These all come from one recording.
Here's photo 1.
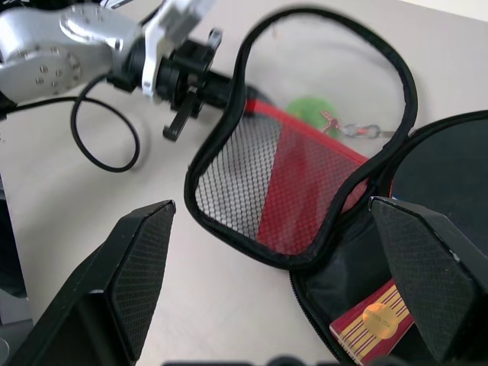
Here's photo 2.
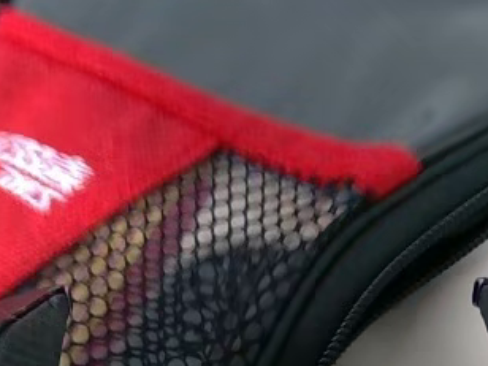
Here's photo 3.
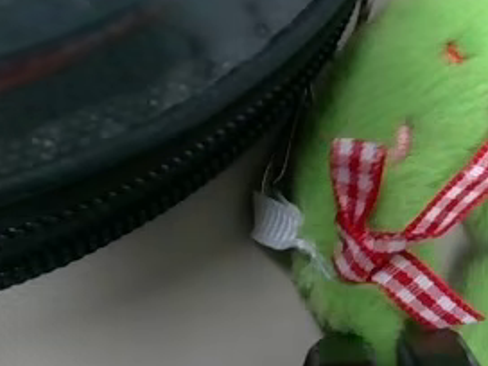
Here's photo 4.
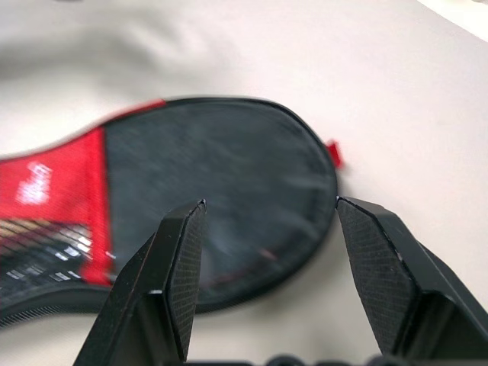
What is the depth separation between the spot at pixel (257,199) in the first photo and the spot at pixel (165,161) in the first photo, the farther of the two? 6.0 centimeters farther.
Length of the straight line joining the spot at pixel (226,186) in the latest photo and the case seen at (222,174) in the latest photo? They're about 0.9 centimeters apart.
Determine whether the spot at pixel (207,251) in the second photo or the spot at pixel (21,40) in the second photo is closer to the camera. Looks like the spot at pixel (207,251) in the second photo.
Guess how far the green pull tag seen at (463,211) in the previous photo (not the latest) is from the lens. Around 9.2 centimeters.
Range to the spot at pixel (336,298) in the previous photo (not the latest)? 10.2 centimeters, roughly.
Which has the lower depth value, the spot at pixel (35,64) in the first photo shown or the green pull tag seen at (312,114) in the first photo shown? Should be the spot at pixel (35,64) in the first photo shown.
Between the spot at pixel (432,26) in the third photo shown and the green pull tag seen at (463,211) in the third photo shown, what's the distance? Close to 3.2 centimeters.
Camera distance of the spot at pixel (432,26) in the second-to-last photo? That's 10.9 centimeters.
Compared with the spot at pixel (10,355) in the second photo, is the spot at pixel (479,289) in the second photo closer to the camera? No
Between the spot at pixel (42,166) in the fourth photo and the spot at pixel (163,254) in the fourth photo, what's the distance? Just about 18.8 centimeters.
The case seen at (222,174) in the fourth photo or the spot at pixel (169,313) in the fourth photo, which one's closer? Going with the spot at pixel (169,313) in the fourth photo.
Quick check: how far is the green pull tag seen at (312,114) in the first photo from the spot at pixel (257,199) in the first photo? ~11.9 centimeters
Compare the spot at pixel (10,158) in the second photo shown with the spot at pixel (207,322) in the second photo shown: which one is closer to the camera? Looks like the spot at pixel (207,322) in the second photo shown.
